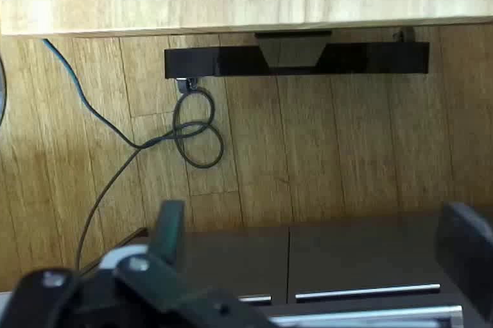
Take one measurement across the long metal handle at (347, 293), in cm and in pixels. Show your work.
Real span: about 17.4 cm
Edge pixels: (295, 298), (440, 287)
Apparent span = sqrt((440 - 295)^2 + (298 - 287)^2) = 145 px
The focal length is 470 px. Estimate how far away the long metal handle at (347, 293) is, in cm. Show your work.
Distance from the camera = focal length * real span / apparent span = 470 * 17.4 / 145 = 56.4 cm
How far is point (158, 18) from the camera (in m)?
0.466
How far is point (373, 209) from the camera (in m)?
1.219
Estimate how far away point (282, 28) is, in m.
0.468
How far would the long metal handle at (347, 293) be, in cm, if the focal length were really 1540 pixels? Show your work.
Distance from the camera = focal length * real span / apparent span = 1540 * 17.4 / 145 = 184.8 cm
